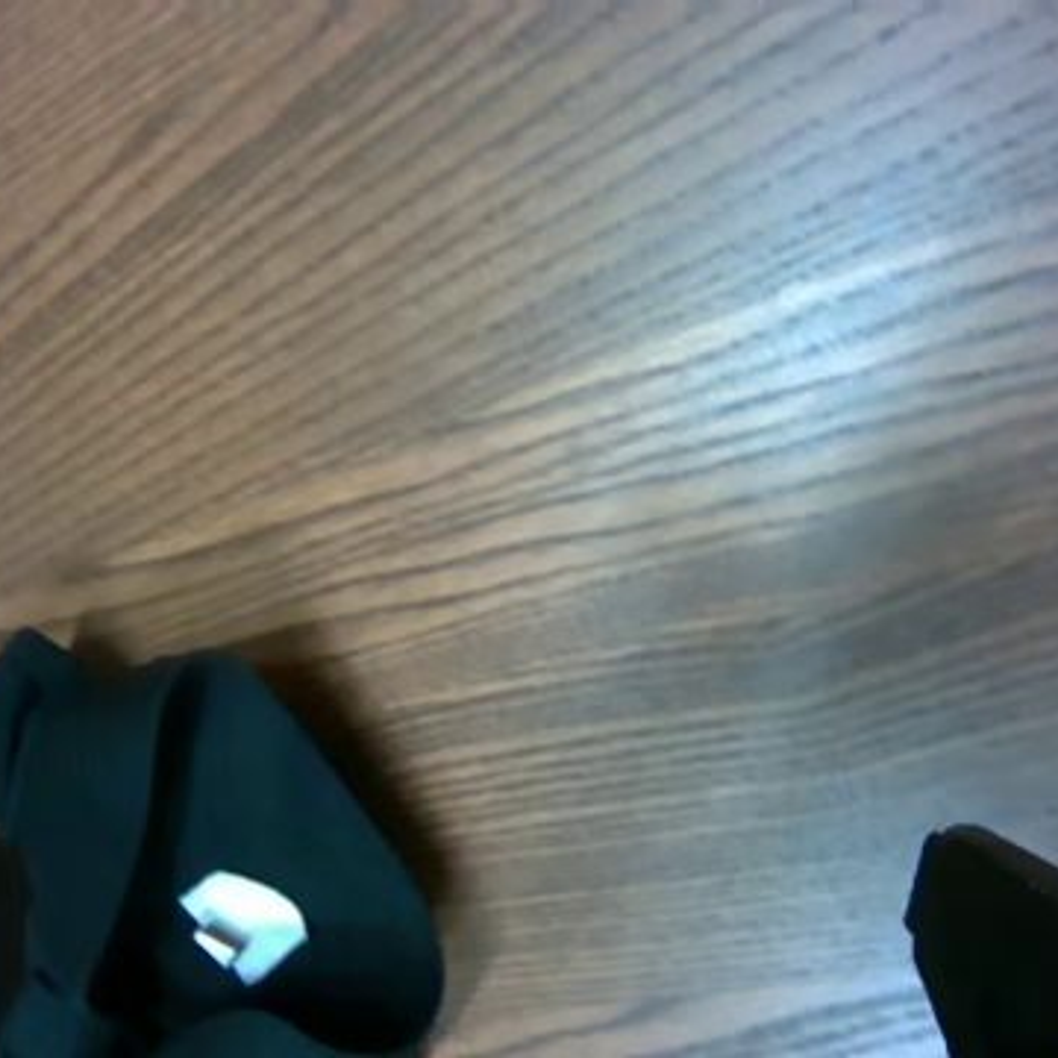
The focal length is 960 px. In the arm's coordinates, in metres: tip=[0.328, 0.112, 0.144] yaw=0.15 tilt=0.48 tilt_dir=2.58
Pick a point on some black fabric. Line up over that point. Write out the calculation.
Black fabric: pixel (154, 780)
Where the gripper would land: (697, 595)
Error right in the picture ≈ -0.148 m
Error up in the picture ≈ -0.062 m
Picture right, in the arm's axes = (cos(yaw), sin(yaw)) = (cos(0.15), sin(0.15)) = (0.989, 0.149)
Picture up, in the arm's axes = (-sin(yaw), cos(yaw)) = (-0.149, 0.989)
Move = error right * picture right + error up * picture up = -0.148 * (0.989, 0.149) + (-0.062) * (-0.149, 0.989) = (-0.137, -0.083) m
New position = tip + move = (0.328, 0.112) + (-0.137, -0.083) = (0.191, 0.029) m
Length of the move = sqrt((-0.137)^2 + (-0.083)^2) = 0.160 m
Lined up to begin with (within 0.02 m)? 0.160 >= 0.02, so no
